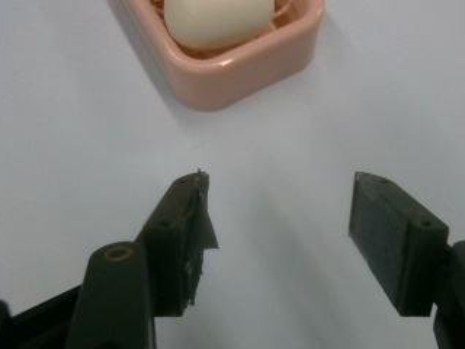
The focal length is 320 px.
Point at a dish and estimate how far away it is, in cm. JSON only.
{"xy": [249, 61], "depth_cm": 14.9}
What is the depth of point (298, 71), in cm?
17.8
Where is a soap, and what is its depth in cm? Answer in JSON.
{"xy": [215, 22], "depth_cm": 13.8}
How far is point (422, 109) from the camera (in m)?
0.175
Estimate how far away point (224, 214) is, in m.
0.155
